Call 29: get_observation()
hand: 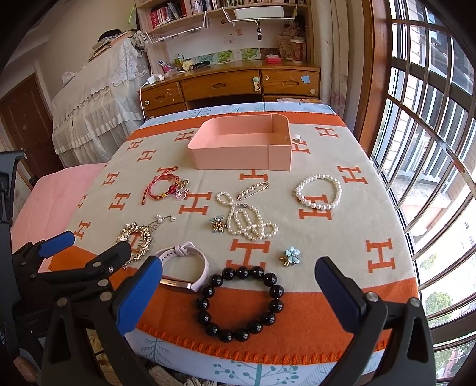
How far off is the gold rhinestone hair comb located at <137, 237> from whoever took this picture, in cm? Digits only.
24.8
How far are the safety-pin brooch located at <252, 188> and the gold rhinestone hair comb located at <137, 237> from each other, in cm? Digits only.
19.3
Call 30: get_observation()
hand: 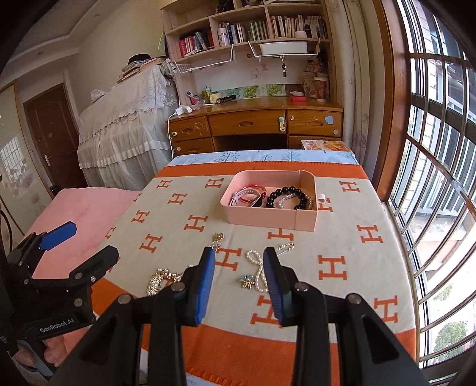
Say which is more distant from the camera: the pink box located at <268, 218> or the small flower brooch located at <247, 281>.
pink box
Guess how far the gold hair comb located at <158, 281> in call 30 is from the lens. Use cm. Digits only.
27.5
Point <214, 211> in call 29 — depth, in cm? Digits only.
25.9
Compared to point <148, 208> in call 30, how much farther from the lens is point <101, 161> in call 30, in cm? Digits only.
97.5
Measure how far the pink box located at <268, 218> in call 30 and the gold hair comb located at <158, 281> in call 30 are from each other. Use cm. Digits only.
22.6
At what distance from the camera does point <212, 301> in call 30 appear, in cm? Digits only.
24.1
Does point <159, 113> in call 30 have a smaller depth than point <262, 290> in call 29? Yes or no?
No.
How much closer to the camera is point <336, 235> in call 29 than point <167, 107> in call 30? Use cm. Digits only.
103.8
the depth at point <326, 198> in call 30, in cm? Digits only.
36.7
